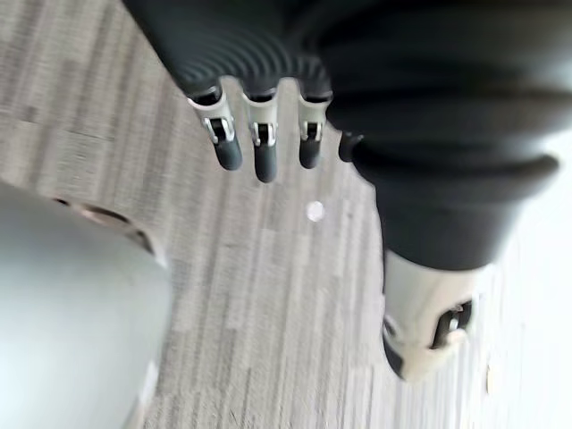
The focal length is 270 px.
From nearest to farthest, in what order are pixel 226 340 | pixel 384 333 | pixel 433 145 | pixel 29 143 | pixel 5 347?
1. pixel 433 145
2. pixel 384 333
3. pixel 5 347
4. pixel 29 143
5. pixel 226 340

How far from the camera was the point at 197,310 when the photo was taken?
58.1 centimetres

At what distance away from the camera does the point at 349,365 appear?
822 mm

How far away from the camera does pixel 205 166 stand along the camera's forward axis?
0.600 m

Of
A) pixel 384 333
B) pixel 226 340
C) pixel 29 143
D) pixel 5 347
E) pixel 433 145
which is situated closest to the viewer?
pixel 433 145

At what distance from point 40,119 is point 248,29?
56.4 cm

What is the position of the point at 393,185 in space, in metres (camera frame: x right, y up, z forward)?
(0.023, 0.008, 0.062)

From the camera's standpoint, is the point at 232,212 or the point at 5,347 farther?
the point at 232,212

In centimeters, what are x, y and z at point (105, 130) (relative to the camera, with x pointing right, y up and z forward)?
(-34.4, 16.7, 49.8)

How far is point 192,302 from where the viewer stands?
57.5cm

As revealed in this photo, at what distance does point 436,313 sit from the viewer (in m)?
0.075

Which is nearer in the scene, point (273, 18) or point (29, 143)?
point (273, 18)

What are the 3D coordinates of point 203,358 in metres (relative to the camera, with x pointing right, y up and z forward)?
(-0.192, -0.295, 0.582)

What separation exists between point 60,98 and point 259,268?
1.640 ft

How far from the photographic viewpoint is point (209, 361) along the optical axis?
0.589 m

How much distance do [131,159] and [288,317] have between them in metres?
0.514

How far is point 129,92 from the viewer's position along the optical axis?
0.523 metres

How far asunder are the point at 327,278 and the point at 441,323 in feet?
2.389

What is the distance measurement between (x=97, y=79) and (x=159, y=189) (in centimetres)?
21.9

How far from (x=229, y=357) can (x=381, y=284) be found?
52.3 cm

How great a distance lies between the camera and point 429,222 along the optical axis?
0.203 feet

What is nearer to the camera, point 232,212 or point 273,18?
point 273,18

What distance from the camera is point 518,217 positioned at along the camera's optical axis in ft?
0.198
